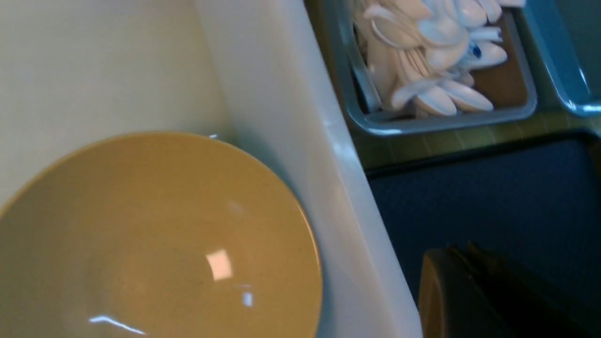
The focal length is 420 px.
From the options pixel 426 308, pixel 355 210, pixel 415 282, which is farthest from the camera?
pixel 415 282

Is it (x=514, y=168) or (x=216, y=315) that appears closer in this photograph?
(x=216, y=315)

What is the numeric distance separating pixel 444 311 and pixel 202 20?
395 mm

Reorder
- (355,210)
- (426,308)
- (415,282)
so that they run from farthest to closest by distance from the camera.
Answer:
(415,282) > (355,210) > (426,308)

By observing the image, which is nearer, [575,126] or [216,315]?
[216,315]

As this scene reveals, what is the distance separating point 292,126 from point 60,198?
0.163 meters

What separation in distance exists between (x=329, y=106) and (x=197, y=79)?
0.179 m

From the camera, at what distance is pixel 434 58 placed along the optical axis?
42.6 centimetres

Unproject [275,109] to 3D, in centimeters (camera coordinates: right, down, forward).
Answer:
(-2.0, -4.9, 32.1)

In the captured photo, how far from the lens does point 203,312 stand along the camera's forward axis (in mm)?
346

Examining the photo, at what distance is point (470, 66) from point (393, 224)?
0.187 m

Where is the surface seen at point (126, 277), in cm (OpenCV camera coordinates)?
(-13.6, 8.0, 33.1)

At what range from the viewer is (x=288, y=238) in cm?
32.6

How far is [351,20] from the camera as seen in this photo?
0.431 meters

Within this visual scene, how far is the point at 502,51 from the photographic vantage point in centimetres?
45.8

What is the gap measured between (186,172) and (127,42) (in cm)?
16.0

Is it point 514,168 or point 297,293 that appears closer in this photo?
point 297,293

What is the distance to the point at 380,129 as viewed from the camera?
1.294 feet

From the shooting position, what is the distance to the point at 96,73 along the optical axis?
0.381 meters

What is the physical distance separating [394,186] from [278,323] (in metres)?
0.197

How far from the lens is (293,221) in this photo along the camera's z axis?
321 mm

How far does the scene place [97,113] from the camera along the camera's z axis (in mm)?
374

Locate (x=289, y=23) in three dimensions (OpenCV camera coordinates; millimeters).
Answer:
(-8, -103, 289)
